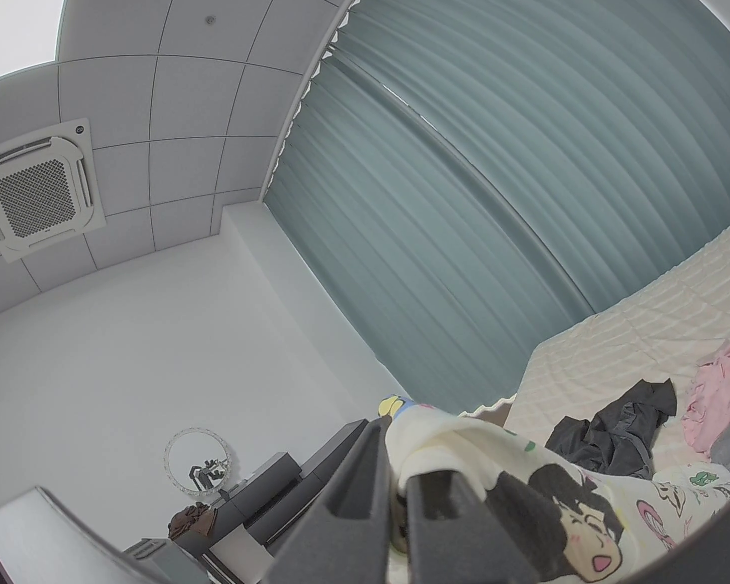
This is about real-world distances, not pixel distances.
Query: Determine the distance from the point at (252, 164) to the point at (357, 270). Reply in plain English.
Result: The straight-line distance between the point at (252, 164) and the point at (357, 270) is 1.4 metres.
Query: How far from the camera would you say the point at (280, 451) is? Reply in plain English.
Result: From the viewpoint of this photo, the point at (280, 451) is 1.9 metres away.
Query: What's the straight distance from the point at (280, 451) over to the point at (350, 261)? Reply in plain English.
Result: The distance of the point at (280, 451) from the point at (350, 261) is about 1.7 metres.
